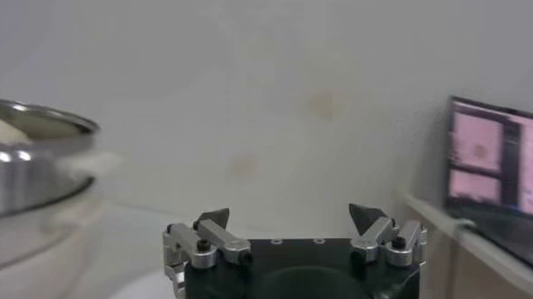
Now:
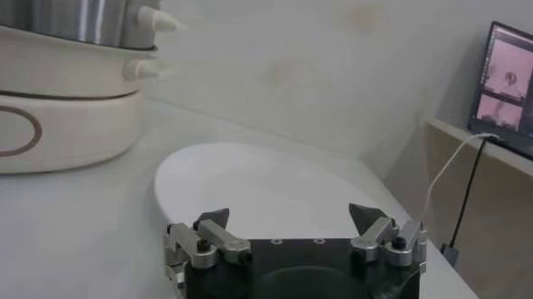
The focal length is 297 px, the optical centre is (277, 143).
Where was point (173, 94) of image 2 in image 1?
[136, 198]
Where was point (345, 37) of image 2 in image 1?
[306, 124]
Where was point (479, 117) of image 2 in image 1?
[454, 194]
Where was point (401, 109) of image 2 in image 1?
[375, 189]
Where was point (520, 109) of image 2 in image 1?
[496, 180]
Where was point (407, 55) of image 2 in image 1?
[372, 135]
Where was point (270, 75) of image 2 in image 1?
[234, 170]
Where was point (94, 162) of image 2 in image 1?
out of view
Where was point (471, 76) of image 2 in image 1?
[441, 148]
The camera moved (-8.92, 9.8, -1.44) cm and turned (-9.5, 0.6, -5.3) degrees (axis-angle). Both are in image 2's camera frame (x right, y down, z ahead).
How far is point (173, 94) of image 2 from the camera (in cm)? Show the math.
Match in image 1: (136, 198)
Lens distortion: small
Without the rotation = (136, 198) rotated by (9.5, -0.6, 5.3) degrees = (132, 135)
Disparity in x = 132 - 173 = -41 px
Pixels from centre = 132 - 277 = -145 px
Depth = (focal length * move right - pixels from centre * move ahead) / disparity = (297 * (-8.92) - (-145) * (-1.44)) / (-41) = (-2649.24 - 208.8) / (-41) = -2858.04 / (-41) = 69.7 cm
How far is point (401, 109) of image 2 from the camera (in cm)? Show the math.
Match in image 1: (375, 189)
Lens distortion: small
Without the rotation = (375, 189) rotated by (9.5, -0.6, 5.3) degrees = (368, 148)
Disparity in y = 148 - 109 = 39 px
Pixels from centre = 148 - 143 = 5 px
Depth = (focal length * move down - pixels from centre * move ahead) / disparity = (297 * 9.8 - 5 * (-1.44)) / 39 = (2910.6 - (-7.2)) / 39 = 2917.8 / 39 = 74.8 cm
